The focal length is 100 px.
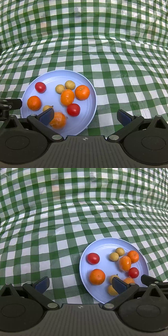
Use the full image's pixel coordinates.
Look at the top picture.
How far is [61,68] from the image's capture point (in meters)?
0.322

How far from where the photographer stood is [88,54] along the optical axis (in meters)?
0.362

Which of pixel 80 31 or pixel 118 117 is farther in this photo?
pixel 80 31

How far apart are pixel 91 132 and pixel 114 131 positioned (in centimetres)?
5.4

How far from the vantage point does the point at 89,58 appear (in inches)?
13.65

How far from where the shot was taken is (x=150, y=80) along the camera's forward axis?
0.915 feet

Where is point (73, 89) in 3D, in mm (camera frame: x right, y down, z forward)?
(-29, 14, 261)

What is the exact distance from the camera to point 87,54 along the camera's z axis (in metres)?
0.365

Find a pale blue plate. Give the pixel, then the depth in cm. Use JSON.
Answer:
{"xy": [89, 115], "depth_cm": 21.4}

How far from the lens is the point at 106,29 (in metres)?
0.452

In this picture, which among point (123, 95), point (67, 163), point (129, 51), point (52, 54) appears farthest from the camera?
point (129, 51)

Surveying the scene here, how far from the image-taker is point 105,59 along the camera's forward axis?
0.341 m

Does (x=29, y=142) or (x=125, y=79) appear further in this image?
(x=125, y=79)

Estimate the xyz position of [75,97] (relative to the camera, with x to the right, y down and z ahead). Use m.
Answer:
(-0.022, 0.034, 0.247)

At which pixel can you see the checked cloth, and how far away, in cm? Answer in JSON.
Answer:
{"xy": [125, 64], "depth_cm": 32.7}

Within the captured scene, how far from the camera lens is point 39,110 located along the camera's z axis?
0.223 metres

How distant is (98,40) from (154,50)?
1.079 feet

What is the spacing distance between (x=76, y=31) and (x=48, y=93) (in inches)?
14.43

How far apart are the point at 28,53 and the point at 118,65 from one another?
1.342 ft
